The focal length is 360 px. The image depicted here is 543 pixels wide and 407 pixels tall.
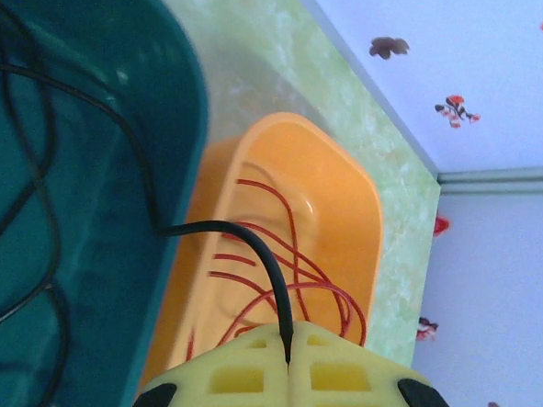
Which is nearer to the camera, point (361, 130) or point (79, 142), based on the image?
point (79, 142)

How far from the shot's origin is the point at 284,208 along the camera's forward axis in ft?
0.940

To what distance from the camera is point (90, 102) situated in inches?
6.94

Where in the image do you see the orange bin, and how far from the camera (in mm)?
[259, 137], 199 mm

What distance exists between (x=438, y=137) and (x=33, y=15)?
49.8 cm

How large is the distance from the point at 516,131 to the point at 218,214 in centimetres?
45.7

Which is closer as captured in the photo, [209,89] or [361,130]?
[209,89]

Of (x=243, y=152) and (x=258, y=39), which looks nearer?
(x=243, y=152)

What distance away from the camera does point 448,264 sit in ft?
1.880

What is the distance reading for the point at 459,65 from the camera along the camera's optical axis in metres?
0.379

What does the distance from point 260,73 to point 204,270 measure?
0.573ft

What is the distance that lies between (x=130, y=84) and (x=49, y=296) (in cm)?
10.9

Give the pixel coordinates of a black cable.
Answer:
(213, 227)

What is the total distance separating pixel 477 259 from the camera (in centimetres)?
54.8

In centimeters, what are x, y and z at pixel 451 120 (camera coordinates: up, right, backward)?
(11.0, 24.0, -46.9)

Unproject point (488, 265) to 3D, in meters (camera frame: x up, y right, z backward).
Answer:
(-0.095, 0.331, -0.534)

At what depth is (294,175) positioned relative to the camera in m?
0.276

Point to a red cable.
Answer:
(296, 256)

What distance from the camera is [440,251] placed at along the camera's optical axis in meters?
0.589

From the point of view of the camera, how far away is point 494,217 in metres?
0.553
